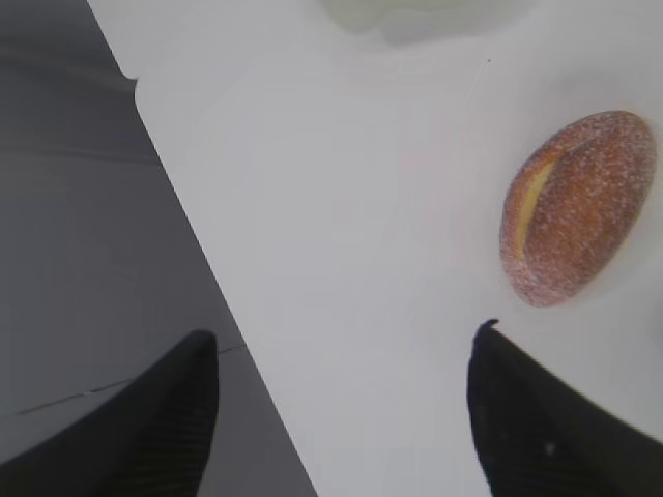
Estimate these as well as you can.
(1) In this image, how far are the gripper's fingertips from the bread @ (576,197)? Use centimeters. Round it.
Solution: I'd put it at 19 centimeters.
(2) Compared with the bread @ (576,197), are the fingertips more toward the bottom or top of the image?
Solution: The fingertips are closer to the bottom edge than the bread @ (576,197).
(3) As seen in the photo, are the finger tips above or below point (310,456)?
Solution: In the photo, the finger tips are above point (310,456).
